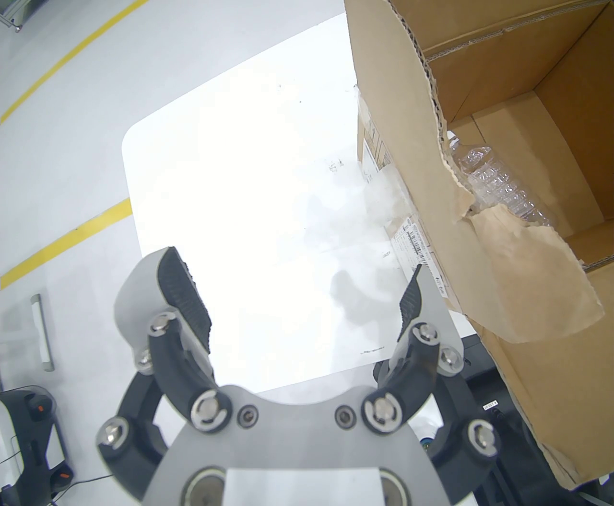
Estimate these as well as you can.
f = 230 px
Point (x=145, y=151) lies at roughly 46 cm from the camera.
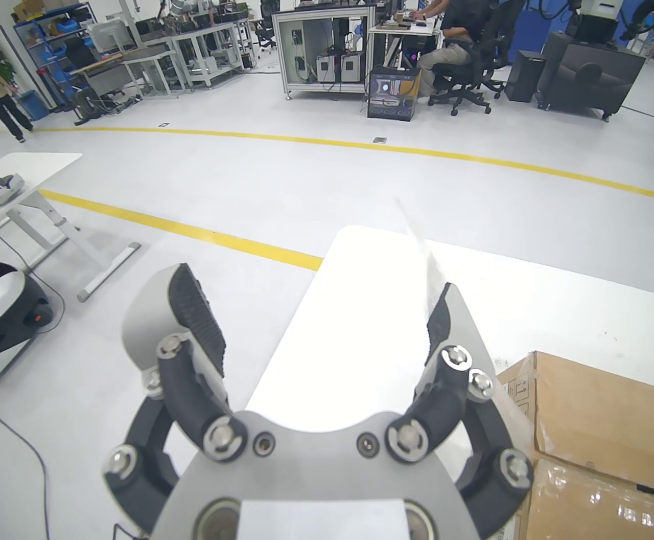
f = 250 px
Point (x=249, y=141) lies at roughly 246 cm from the camera.
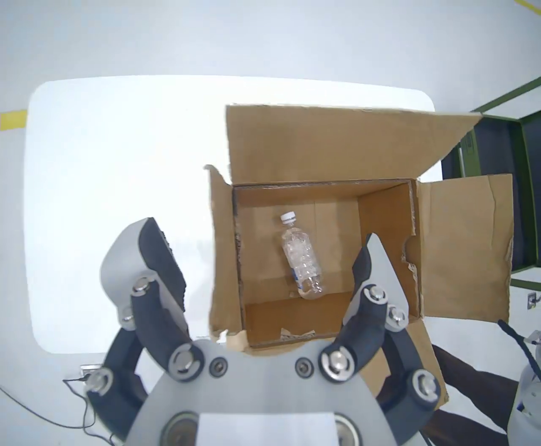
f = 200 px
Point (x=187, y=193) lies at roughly 43 cm from the camera.
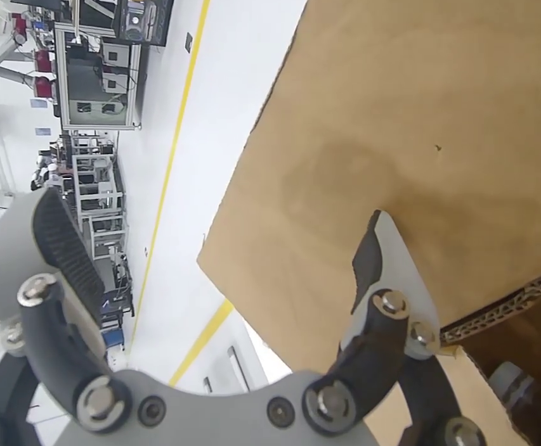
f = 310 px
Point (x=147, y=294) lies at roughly 414 cm from the camera.
